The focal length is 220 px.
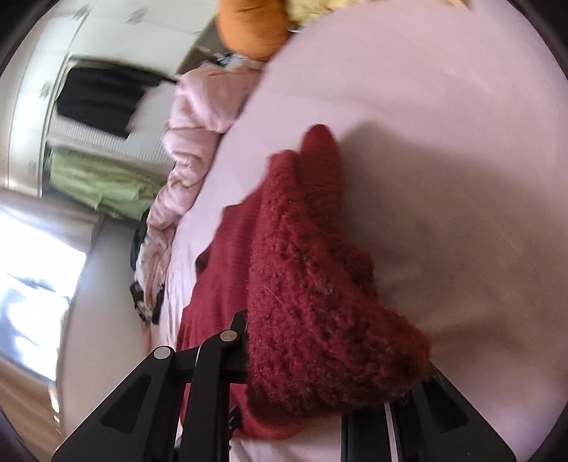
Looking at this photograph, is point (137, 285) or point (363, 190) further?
point (137, 285)

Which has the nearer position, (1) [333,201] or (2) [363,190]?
(1) [333,201]

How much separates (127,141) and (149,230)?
0.813 m

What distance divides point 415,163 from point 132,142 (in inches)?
66.47

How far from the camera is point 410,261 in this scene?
11.1 centimetres

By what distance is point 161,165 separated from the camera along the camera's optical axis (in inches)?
54.40

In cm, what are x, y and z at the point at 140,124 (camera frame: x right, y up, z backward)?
(-98.1, 78.3, -112.2)

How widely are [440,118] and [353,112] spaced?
0.310 feet

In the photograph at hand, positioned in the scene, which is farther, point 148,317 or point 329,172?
point 148,317

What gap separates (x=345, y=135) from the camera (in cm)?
18.4

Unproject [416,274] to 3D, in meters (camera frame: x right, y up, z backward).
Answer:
(0.077, -0.021, -0.106)

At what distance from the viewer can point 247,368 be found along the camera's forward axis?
0.063m

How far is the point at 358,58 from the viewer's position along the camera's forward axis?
0.617 feet

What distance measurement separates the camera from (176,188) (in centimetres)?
72.8

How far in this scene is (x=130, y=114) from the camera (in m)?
1.006

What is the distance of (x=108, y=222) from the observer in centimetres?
141.0

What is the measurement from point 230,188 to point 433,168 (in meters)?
0.382
